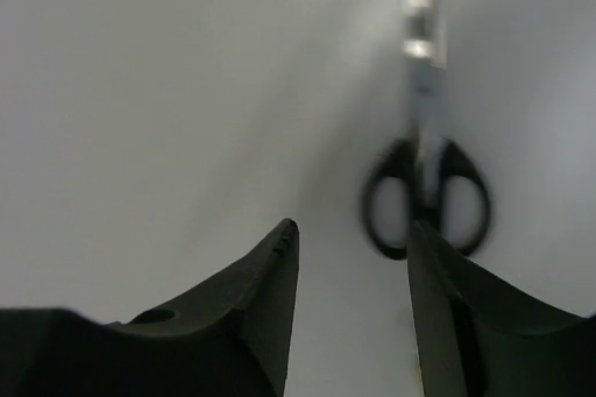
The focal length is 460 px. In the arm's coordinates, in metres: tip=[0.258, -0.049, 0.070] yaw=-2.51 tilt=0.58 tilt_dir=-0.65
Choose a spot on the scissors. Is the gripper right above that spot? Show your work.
Scissors: at (426, 193)
Where the gripper would land: (385, 156)
Error right in the image ≈ 0.021 m
Error up in the image ≈ -0.019 m
Image right, in the arm's axes = (cos(yaw), sin(yaw)) = (cos(-2.51), sin(-2.51)) = (-0.807, -0.590)
Image up, in the arm's axes = (-sin(yaw), cos(yaw)) = (0.590, -0.807)
Move = error right × image right + error up × image up = 0.021 × (-0.807, -0.590) + (-0.019) × (0.590, -0.807) = (-0.028, 0.003) m
Goal = tip + move = (0.258, -0.049) + (-0.028, 0.003) = (0.230, -0.046) m
Distance to move = √((-0.028)² + 0.003²) = 0.028 m
Lined up (within 0.02 m)? 0.028 ≥ 0.02, so no
